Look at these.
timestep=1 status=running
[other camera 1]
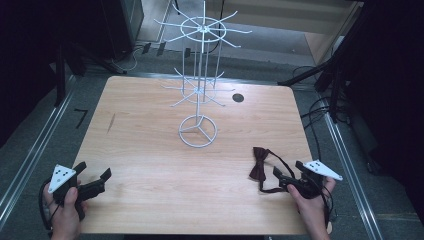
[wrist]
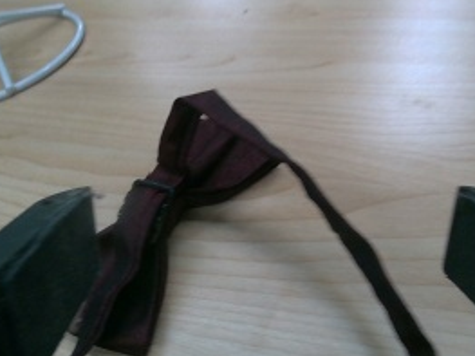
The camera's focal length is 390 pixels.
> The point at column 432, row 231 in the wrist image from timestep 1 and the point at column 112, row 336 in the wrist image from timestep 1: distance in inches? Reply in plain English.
The direct distance between the point at column 432, row 231 in the wrist image from timestep 1 and the point at column 112, row 336 in the wrist image from timestep 1 works out to 5.3in.
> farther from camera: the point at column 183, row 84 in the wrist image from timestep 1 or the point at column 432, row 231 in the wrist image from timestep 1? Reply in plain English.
Ranking the point at column 183, row 84 in the wrist image from timestep 1 and the point at column 432, row 231 in the wrist image from timestep 1 by depth, the farther comes out as the point at column 183, row 84 in the wrist image from timestep 1.
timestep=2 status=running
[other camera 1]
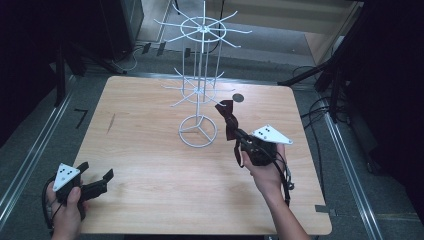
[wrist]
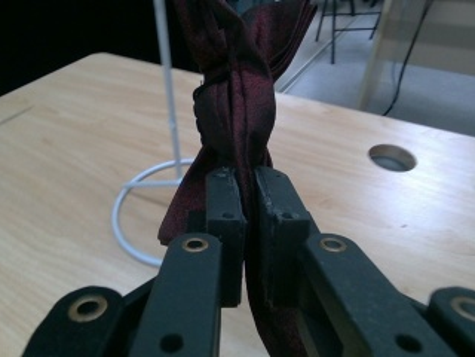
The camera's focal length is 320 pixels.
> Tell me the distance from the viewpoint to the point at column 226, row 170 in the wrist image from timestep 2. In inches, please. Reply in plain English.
The camera sees the point at column 226, row 170 in the wrist image from timestep 2 at a depth of 4.4in.
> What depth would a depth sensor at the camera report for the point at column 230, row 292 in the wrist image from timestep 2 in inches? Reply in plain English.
The camera is separated from the point at column 230, row 292 in the wrist image from timestep 2 by 3.2in.
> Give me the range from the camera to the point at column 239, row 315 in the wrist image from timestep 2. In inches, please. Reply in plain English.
The depth of the point at column 239, row 315 in the wrist image from timestep 2 is 9.1in.
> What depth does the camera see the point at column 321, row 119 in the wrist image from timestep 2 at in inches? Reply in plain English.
From the lens, the point at column 321, row 119 in the wrist image from timestep 2 is about 16.6in away.
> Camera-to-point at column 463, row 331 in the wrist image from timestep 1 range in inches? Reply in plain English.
Seen from the camera, the point at column 463, row 331 in the wrist image from timestep 1 lies at a depth of 5.3in.
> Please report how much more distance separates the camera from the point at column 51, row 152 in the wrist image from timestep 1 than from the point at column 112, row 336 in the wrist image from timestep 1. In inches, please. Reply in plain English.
The point at column 51, row 152 in the wrist image from timestep 1 is farther from the camera than the point at column 112, row 336 in the wrist image from timestep 1 by 3.3in.
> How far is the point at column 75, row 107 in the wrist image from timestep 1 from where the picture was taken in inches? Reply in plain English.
In camera coordinates, the point at column 75, row 107 in the wrist image from timestep 1 has a depth of 10.2in.
